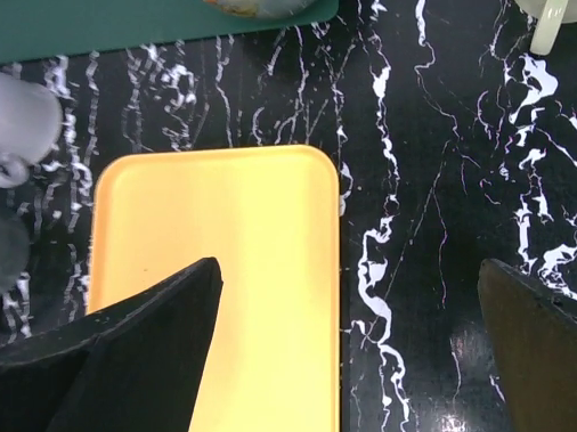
The mug near x=23, y=113 lies roughly 39.5 cm from the fingertips.
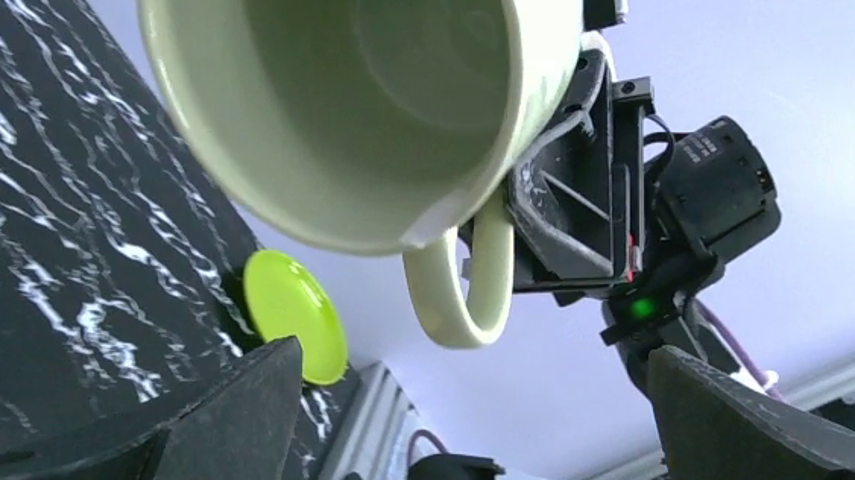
The mug near x=362, y=66 lies roughly 9.4 cm from the fingertips.
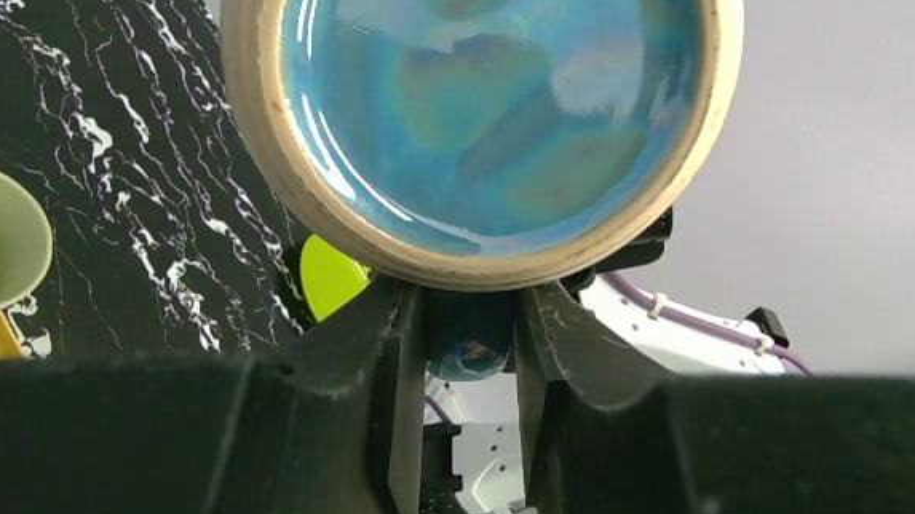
The green mug near x=10, y=230 lies roughly 35.5 cm from the fingertips.
